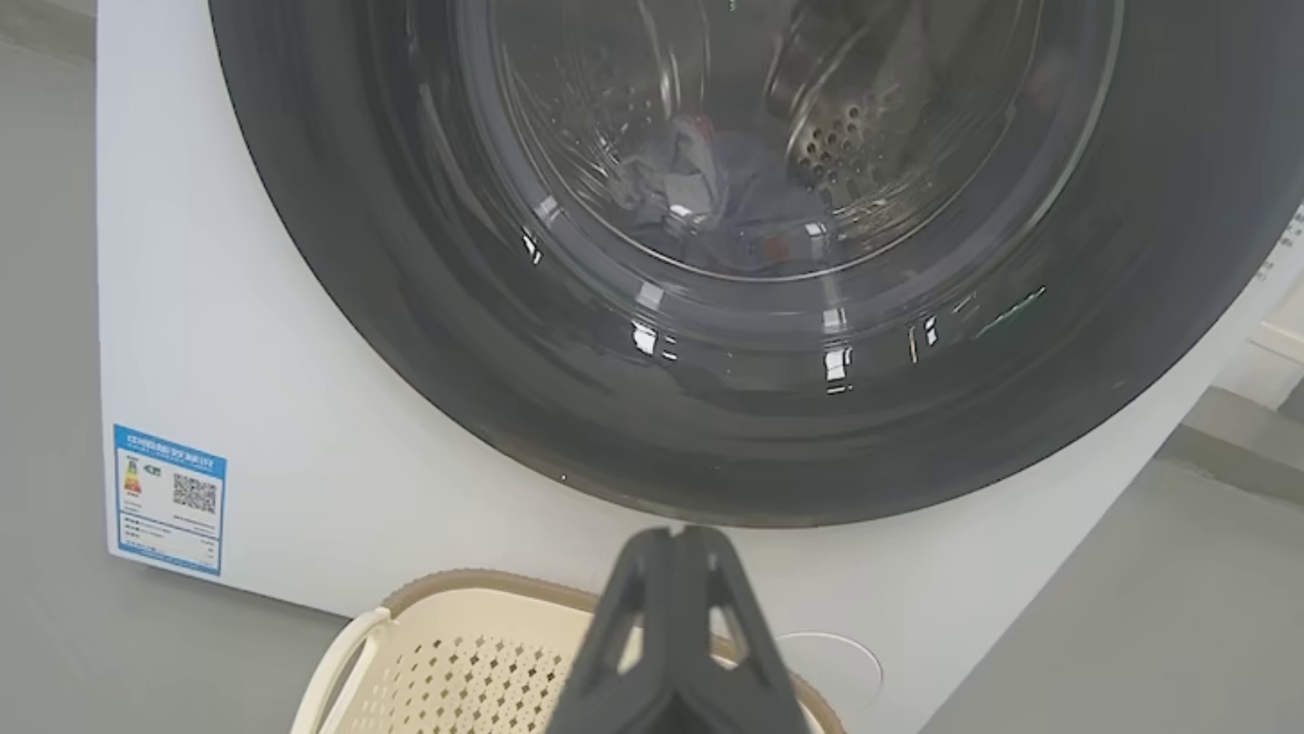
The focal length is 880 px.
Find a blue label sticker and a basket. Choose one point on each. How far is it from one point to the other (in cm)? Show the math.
Blue label sticker: pixel (165, 472), depth ≈ 52.8 cm
Basket: pixel (443, 670), depth ≈ 54.7 cm
Gap in the image plane ≈ 20.7 cm
Depth gap = 54.7 − 52.8 = 1.9 cm
Total distance = √(gap in the image plane² + depth gap²) = √(20.7² + 1.9²) = 20.8 cm
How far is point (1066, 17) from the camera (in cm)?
38.9
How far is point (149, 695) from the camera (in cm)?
53.1
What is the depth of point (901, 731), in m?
0.67
